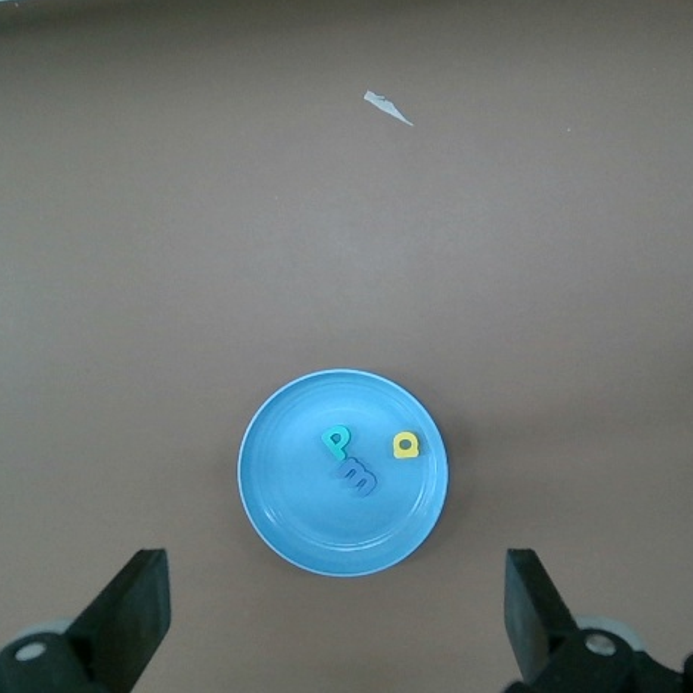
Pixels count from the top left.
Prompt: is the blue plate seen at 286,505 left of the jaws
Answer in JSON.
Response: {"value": true}

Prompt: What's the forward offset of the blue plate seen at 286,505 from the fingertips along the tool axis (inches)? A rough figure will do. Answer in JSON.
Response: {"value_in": 15}

